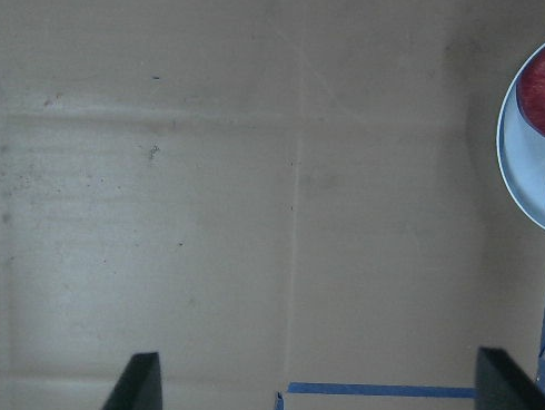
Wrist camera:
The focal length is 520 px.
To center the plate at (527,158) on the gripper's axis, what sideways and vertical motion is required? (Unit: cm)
Right: 19.4 cm, up: 4.5 cm.
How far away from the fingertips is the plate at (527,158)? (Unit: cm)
34.1 cm.
